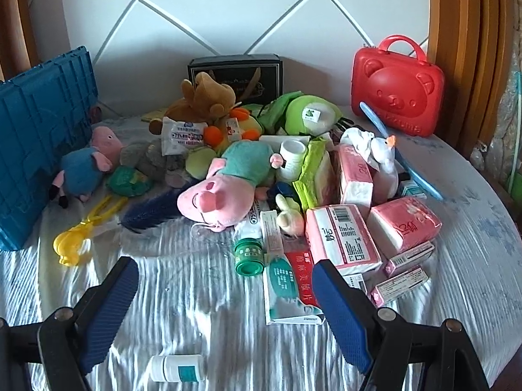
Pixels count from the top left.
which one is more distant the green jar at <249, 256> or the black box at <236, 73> the black box
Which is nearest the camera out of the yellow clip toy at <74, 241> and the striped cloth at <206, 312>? the striped cloth
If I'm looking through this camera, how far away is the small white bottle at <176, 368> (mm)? 235 millimetres
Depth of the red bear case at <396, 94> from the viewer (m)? 0.593 metres
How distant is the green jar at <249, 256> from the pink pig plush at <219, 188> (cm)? 11.6 centimetres
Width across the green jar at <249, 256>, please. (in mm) 41 millimetres
